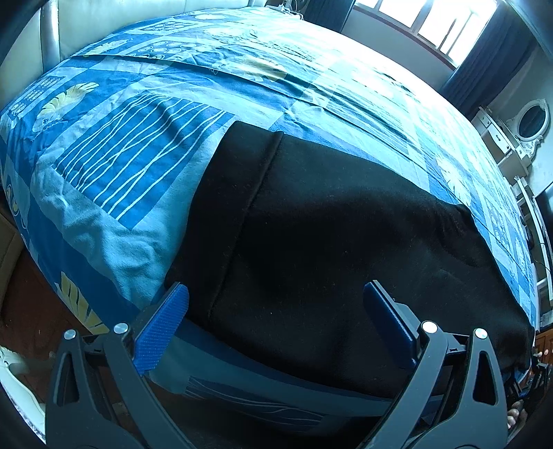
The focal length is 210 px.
does the surface at <322, 345> sit closer to the lens than the surface at <260, 75> does
yes
how much further back is the surface at <162, 69> compared to the surface at <312, 248>
Give it in cm.
12.2
If I drew a straight line from the surface at <162, 69> to the surface at <260, 75>, how long would it be (cm)?
16.4
Between the surface at <154, 183> and the surface at <234, 361>, which is at greater depth?
surface at <154, 183>
distance camera the surface at <136, 277>
Give it in cm.
11.4
Please give distance of the surface at <234, 361> from the surface at <322, 345>. Give it in cm.
5.4
What is the direct line distance between the surface at <154, 183> and the surface at <136, 277> (cm)?
7.4
